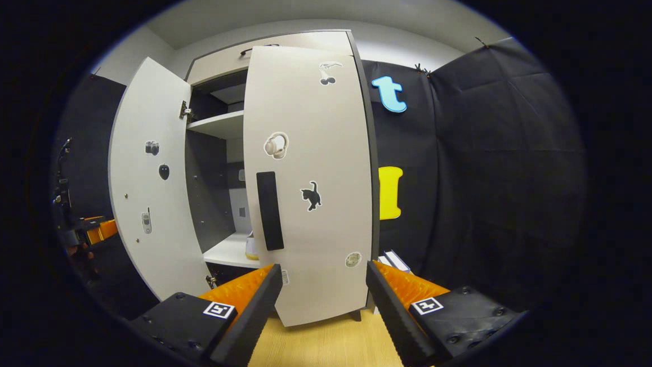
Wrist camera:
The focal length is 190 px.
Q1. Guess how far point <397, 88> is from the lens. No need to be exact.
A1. 906mm

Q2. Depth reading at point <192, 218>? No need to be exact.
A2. 402mm

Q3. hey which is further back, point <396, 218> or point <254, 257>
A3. point <396, 218>

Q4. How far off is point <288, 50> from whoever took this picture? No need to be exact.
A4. 309mm

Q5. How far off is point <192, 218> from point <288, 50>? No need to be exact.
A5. 564mm

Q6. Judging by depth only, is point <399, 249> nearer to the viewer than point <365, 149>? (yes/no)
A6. no

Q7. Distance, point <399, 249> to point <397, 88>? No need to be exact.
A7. 1138mm

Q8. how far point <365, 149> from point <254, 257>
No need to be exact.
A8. 430mm

